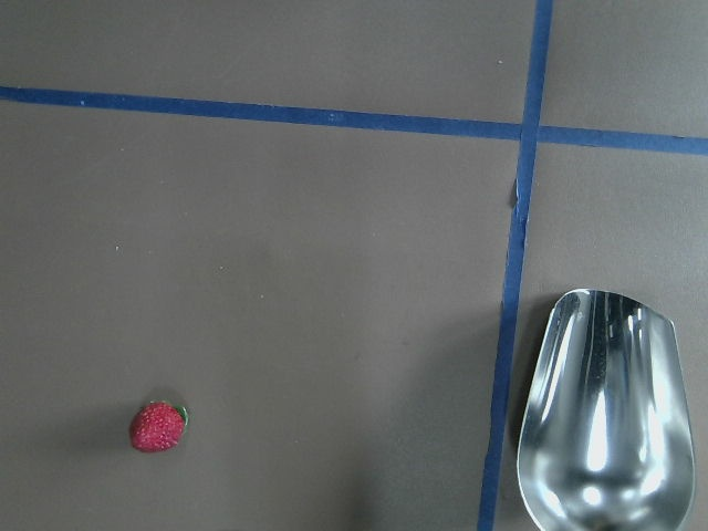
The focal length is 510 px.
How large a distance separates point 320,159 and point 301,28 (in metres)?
0.08

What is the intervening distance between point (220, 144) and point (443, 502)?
27.1 cm

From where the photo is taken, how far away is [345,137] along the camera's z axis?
32.2 cm

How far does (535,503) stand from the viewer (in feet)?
0.96

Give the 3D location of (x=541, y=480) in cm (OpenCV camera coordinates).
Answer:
(10.9, 12.8, 30.1)

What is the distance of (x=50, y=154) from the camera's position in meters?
0.34

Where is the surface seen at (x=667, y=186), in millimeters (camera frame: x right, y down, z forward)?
(189, -47, 310)

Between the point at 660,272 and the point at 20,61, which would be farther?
the point at 20,61

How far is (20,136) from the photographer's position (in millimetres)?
338

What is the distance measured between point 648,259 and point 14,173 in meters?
0.41

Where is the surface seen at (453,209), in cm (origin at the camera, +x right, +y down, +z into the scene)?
(6.1, -3.4, 32.0)

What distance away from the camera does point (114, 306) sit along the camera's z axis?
33.9cm

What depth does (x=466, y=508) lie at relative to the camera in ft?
1.08

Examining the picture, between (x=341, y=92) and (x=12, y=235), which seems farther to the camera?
(x=12, y=235)

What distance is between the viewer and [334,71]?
321 millimetres

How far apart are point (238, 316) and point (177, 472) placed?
0.372 ft

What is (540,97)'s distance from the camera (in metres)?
0.31

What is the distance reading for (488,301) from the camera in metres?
0.32

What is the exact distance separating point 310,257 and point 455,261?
0.09m

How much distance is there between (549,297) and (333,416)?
0.513 feet
